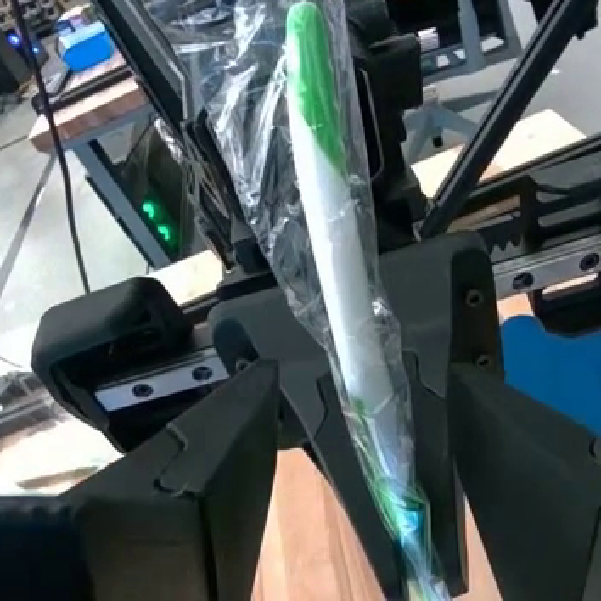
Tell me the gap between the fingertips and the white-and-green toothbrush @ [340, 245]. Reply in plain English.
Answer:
Measured at the fingertips, my distance to the white-and-green toothbrush @ [340, 245] is 0.032 m.
